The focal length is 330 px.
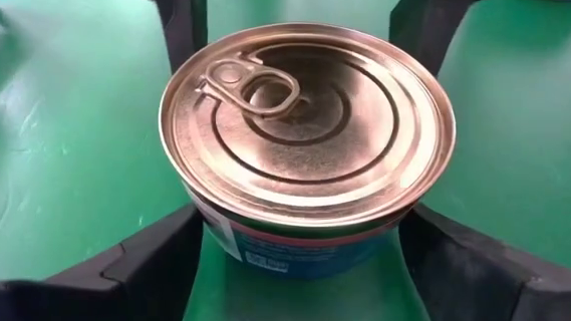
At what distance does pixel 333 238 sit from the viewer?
0.08 m

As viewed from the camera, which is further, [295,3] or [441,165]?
[295,3]

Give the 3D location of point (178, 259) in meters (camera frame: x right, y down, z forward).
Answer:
(-0.027, 0.025, 0.081)

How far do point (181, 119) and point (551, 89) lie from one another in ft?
0.63

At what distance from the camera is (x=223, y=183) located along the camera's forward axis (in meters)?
0.08

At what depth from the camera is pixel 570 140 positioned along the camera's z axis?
153 mm

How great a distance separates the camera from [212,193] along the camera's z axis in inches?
3.04

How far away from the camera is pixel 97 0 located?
9.42 inches

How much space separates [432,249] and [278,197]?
0.143 ft

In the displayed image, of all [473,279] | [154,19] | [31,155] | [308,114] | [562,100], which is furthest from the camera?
[154,19]

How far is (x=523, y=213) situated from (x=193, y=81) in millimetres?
132

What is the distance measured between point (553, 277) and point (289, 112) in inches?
2.69

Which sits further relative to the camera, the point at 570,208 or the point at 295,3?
the point at 295,3

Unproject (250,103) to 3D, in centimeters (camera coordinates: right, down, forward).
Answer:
(-1.0, -1.6, 9.5)

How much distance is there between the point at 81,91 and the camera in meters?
0.17

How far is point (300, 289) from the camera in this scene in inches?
4.31

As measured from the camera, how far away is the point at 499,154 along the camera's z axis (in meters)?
0.15

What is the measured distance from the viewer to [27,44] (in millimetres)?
200

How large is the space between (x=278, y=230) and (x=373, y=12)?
0.666ft

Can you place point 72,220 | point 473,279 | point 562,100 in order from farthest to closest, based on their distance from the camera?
point 562,100, point 72,220, point 473,279

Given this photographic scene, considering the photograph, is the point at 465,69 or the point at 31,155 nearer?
the point at 31,155

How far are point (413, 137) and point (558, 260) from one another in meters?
0.08

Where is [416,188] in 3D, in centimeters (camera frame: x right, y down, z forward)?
(3.1, 0.7, 7.8)
